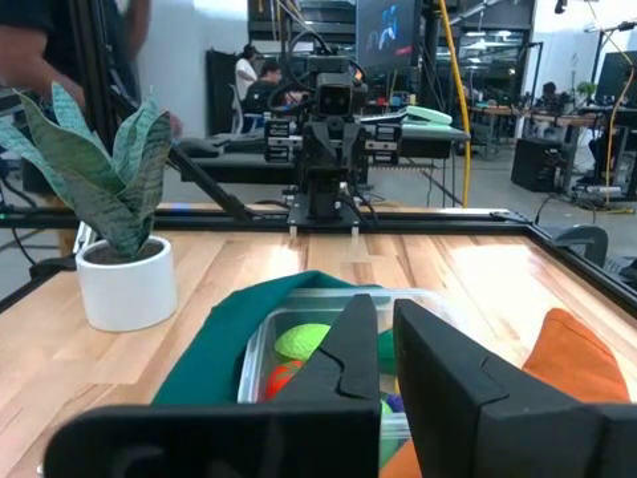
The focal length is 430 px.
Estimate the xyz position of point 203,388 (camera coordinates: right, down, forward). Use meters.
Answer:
(-0.075, 0.099, 0.285)

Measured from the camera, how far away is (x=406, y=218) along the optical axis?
0.813 meters

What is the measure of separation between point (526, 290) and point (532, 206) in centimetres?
354.2

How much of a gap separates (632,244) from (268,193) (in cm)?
292.9

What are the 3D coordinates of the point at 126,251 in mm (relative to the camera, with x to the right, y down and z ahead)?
(-202, 13, 461)

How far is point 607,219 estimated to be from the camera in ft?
11.256

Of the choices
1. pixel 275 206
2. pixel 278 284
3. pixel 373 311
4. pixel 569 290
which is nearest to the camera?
pixel 373 311

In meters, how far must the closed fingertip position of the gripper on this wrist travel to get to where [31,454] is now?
0.323

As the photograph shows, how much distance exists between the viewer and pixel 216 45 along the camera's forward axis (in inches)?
182.42

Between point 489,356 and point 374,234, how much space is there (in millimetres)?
685

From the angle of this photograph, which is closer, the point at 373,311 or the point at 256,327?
the point at 373,311

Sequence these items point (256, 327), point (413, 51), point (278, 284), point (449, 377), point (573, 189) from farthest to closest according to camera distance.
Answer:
1. point (573, 189)
2. point (413, 51)
3. point (278, 284)
4. point (256, 327)
5. point (449, 377)

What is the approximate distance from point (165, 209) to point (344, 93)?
0.461 m

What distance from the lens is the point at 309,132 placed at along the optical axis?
1.820 feet

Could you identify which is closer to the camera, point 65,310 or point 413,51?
point 65,310

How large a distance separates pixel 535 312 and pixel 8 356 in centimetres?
55.6

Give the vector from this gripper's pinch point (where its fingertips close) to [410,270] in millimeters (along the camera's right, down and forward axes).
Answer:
(117, 25, 501)

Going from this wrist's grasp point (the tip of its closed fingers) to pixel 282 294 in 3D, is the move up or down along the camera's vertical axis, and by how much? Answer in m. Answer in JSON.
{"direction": "down", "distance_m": 0.025}

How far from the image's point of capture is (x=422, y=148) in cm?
104.9

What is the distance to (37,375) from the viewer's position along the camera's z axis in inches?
15.37

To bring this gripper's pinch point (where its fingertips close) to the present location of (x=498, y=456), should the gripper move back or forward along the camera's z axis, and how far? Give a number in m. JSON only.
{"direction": "back", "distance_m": 0.058}

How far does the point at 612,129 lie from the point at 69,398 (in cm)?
461.7

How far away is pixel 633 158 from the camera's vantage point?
3.840 m

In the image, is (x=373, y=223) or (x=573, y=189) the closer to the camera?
(x=373, y=223)

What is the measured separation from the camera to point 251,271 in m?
0.606

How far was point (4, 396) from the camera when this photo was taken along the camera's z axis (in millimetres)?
363

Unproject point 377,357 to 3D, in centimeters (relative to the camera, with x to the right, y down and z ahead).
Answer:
(1.0, 2.0, 7.2)
